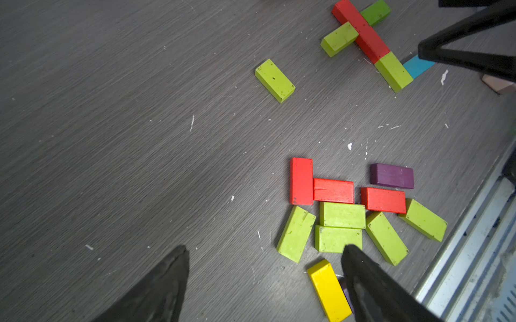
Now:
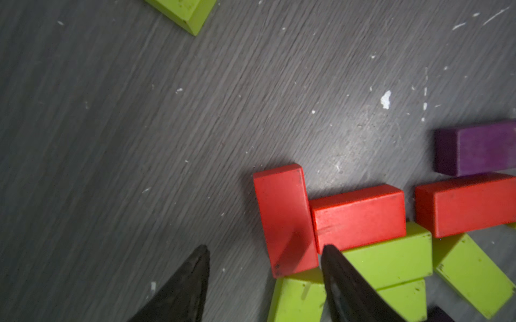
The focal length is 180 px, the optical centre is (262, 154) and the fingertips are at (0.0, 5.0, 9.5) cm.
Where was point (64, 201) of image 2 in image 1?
[211, 147]
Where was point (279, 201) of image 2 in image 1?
[301, 170]
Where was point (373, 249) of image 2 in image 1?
[338, 205]
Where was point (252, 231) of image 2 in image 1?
[283, 185]
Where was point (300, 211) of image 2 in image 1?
[309, 177]
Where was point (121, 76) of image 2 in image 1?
[250, 109]
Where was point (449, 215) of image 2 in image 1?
[373, 200]
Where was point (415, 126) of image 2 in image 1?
[362, 160]
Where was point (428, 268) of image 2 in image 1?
[364, 224]
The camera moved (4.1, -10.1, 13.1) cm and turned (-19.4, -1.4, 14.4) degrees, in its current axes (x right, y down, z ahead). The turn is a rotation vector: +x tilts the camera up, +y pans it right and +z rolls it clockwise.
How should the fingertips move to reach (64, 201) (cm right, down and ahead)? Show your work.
In image 1: (211, 147)
Lens distortion: small
Without the rotation = (211, 147) rotated by (19.4, 1.4, -14.4) degrees = (205, 97)
Shift in x = 205 − 64 = 141 px
Pixels from centre = 205 − 262 = -57 px
Depth = (focal length × move right − pixels from centre × move ahead) / shift = (180 × 4.1 − (-57) × 13.1) / 141 = (738 − (-746.7)) / 141 = 1484.7 / 141 = 10.5 cm
Right of the camera ≈ -11.6 cm
Down from the camera ≈ 2.6 cm
Offset = (right, down, depth) − fingertips = (-11.6, 2.6, 10.5) − (0.0, 5.0, 9.5) = (-11.6, -2.4, 1.0) cm
Is that point where the fingertips would close? no
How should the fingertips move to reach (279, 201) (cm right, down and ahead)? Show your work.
In image 1: (301, 170)
Lens distortion: small
Without the rotation = (301, 170) rotated by (19.4, 1.4, -14.4) degrees = (302, 97)
Shift in y = 97 − 201 = -104 px
Pixels from centre = 97 − 154 = -57 px
Depth = (focal length × move down − pixels from centre × move ahead) / shift = (180 × (-10.1) − (-57) × 13.1) / (-104) = (-1818 − (-746.7)) / (-104) = -1071.3 / (-104) = 10.3 cm
Right of the camera ≈ 1.0 cm
Down from the camera ≈ 2.5 cm
Offset = (right, down, depth) − fingertips = (1.0, 2.5, 10.3) − (0.0, 5.0, 9.5) = (1.0, -2.5, 0.8) cm
Is that point where the fingertips would close? no
